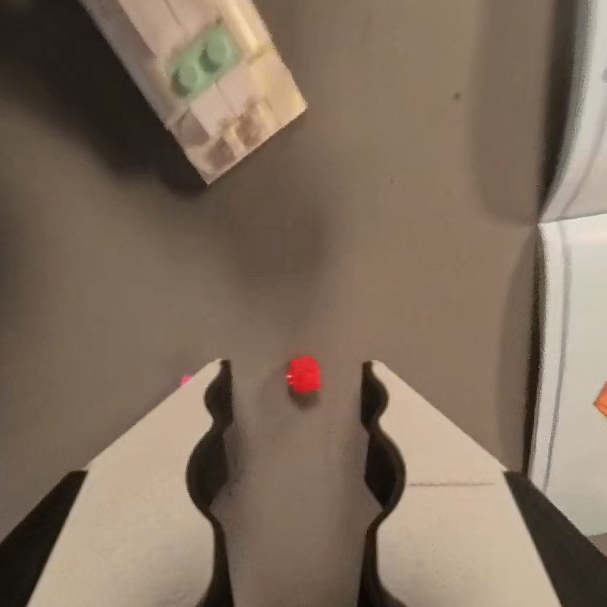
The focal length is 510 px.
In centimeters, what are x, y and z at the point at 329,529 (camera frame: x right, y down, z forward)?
(1.0, 8.9, 18.4)

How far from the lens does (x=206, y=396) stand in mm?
114

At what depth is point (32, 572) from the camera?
2.66 inches

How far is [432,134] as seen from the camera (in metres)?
0.154

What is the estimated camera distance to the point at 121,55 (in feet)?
0.438

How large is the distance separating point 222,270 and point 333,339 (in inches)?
1.61

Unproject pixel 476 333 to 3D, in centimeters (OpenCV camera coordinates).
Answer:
(5.6, 1.2, 16.9)

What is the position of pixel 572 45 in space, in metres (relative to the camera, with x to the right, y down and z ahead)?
(0.069, -0.062, 0.151)

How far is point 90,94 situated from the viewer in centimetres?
14.5

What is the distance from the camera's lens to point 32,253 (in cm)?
15.3

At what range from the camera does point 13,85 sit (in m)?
0.144

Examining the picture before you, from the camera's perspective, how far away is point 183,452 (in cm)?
9.4

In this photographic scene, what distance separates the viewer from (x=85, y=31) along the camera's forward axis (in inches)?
5.59
